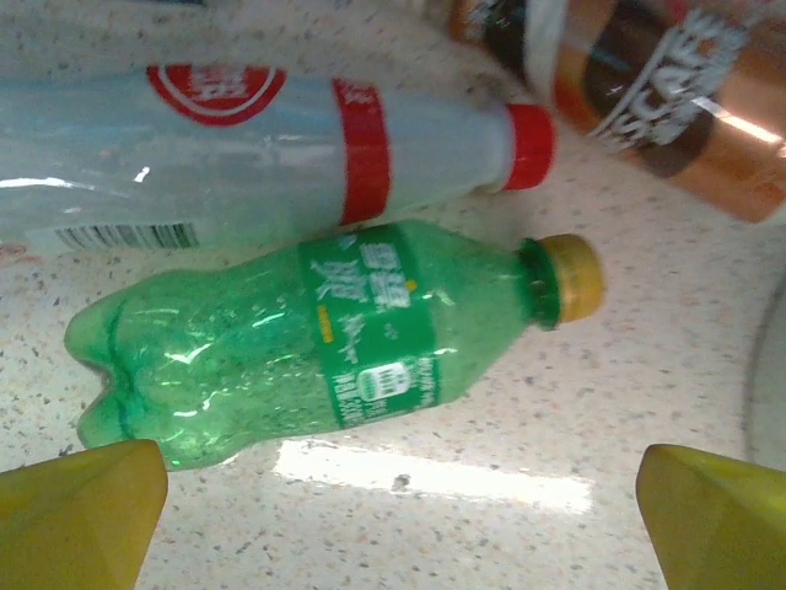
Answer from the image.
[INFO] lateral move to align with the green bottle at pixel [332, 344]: left: 0.019 meters
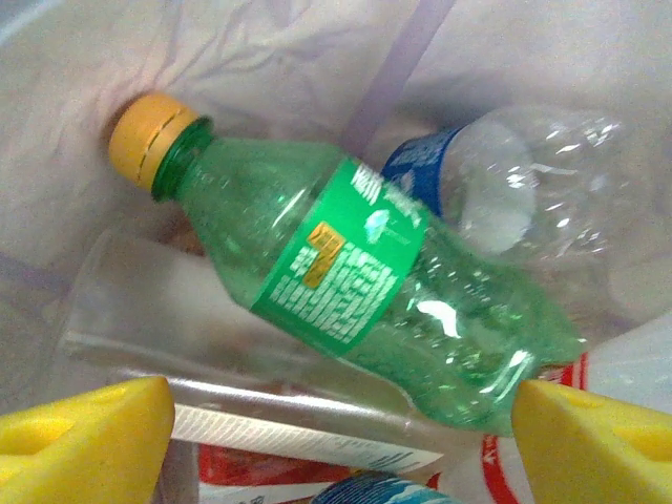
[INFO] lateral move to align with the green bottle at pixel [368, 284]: right: 0.007 meters
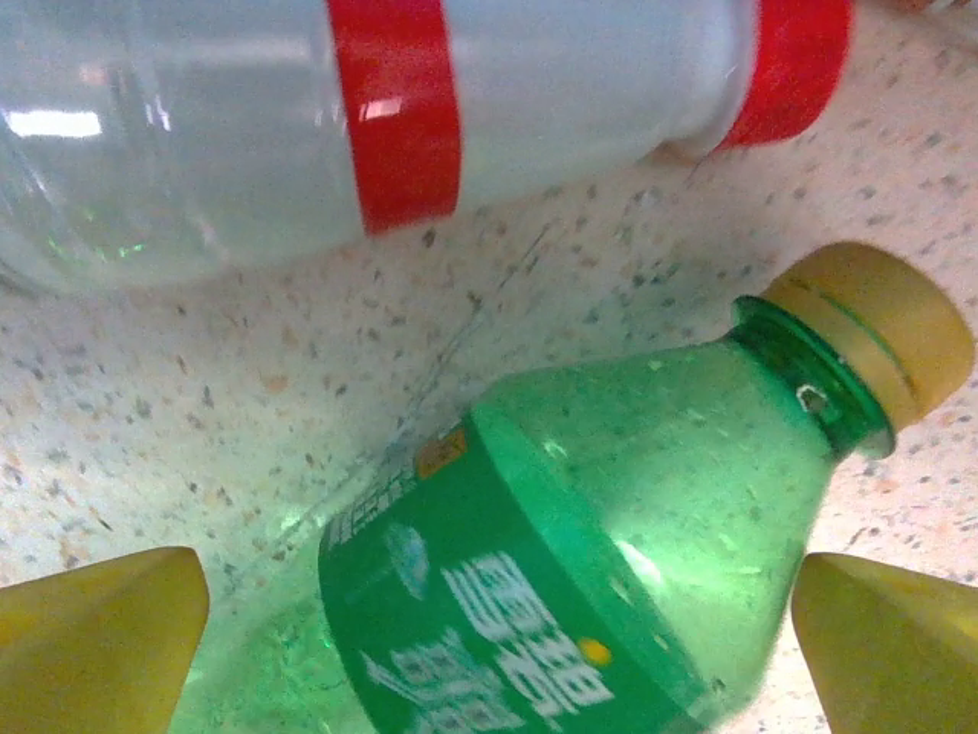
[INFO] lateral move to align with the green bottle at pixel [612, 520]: right: 0.014 meters
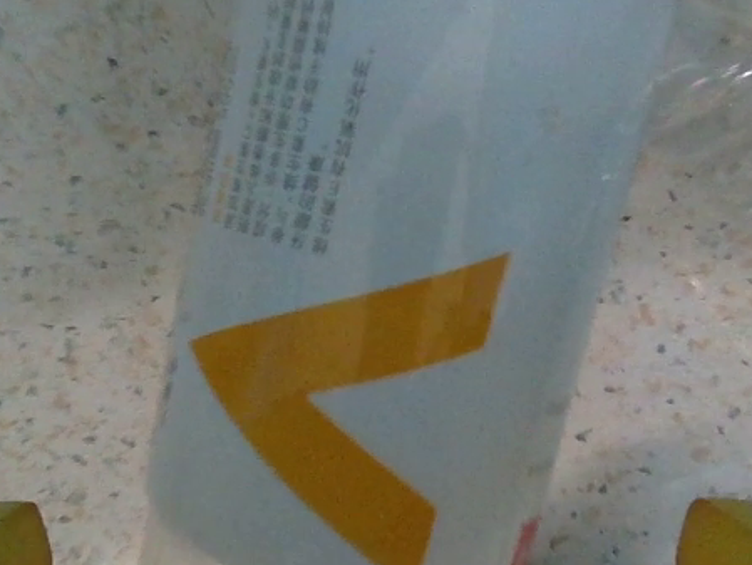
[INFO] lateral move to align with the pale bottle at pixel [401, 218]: right: 0.004 meters
